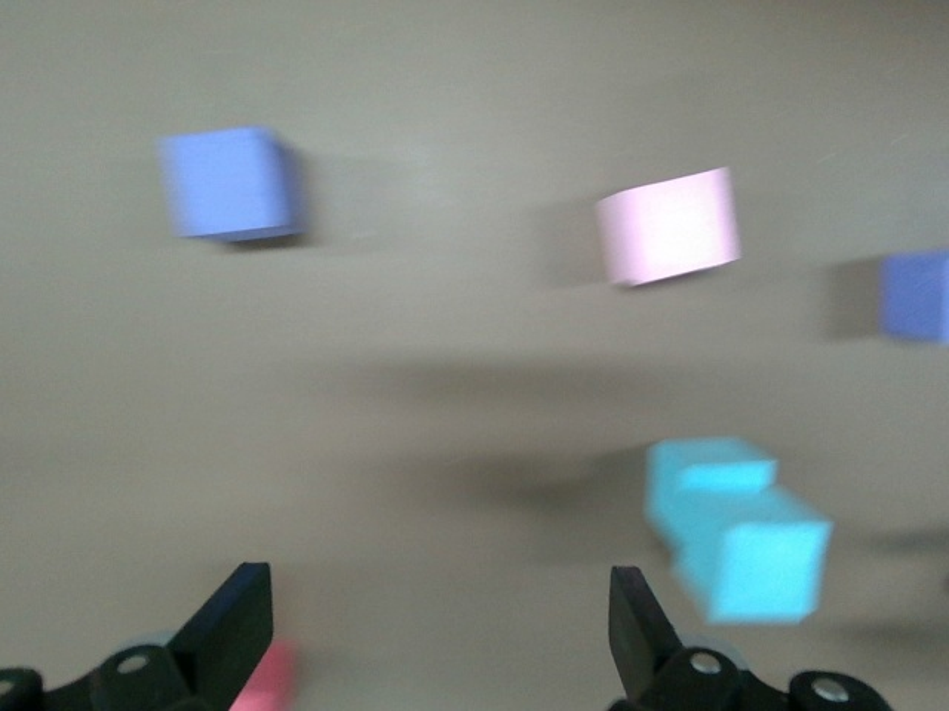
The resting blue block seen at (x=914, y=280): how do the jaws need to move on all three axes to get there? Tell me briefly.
I'd say 0.317 m right, 0.098 m up and 0.248 m forward.
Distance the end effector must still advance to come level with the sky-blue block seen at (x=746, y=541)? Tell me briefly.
Around 0.160 m forward.
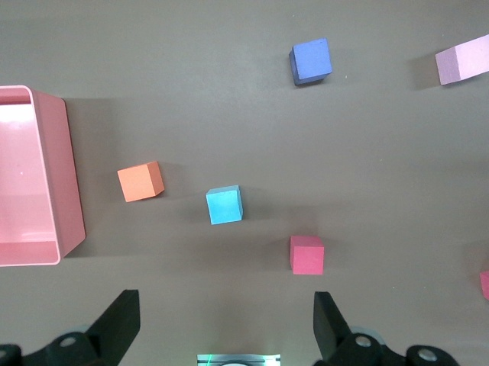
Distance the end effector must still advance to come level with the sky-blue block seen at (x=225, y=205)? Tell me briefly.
Around 0.390 m forward.
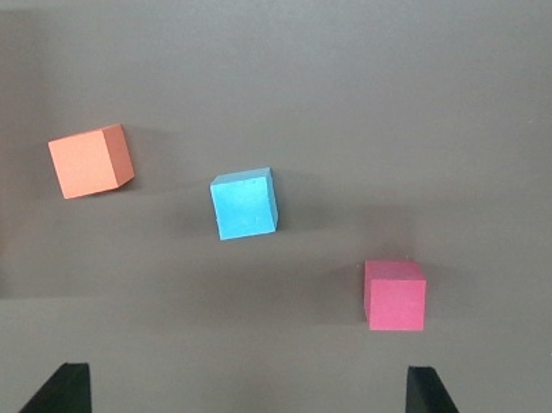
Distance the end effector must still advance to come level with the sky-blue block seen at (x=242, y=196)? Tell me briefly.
Around 0.384 m forward.
